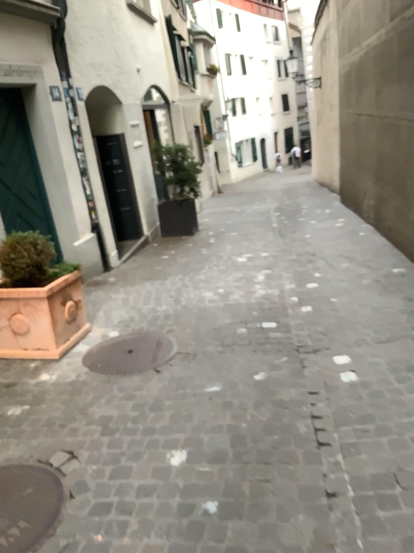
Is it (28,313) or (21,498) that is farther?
(28,313)

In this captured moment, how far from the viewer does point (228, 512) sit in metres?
1.87

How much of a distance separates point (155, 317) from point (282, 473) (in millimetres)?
2323

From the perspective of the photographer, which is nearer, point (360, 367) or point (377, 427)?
point (377, 427)

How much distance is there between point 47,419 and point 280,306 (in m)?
2.18

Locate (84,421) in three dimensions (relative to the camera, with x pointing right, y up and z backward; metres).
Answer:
(-0.70, -0.83, -2.63)

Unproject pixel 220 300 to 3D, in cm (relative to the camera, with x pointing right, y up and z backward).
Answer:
(12, -24, -446)

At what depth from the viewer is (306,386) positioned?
8.95ft

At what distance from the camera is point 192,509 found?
6.24 feet

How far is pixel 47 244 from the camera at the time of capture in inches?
146

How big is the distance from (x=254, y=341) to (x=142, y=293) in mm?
1763

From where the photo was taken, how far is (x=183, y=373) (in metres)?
3.07

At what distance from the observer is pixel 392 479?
1.95 metres

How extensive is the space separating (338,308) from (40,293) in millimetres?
2349

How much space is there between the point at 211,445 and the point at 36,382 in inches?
57.8

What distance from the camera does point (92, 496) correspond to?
2055 mm

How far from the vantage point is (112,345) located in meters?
3.62

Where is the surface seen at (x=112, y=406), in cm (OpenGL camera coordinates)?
(-57, -78, -275)

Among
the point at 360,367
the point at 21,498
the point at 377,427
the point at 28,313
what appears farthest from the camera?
the point at 28,313

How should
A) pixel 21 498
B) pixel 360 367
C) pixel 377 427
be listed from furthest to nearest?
pixel 360 367
pixel 377 427
pixel 21 498

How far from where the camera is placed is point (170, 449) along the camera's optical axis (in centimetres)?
230

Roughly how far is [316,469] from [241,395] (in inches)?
28.6
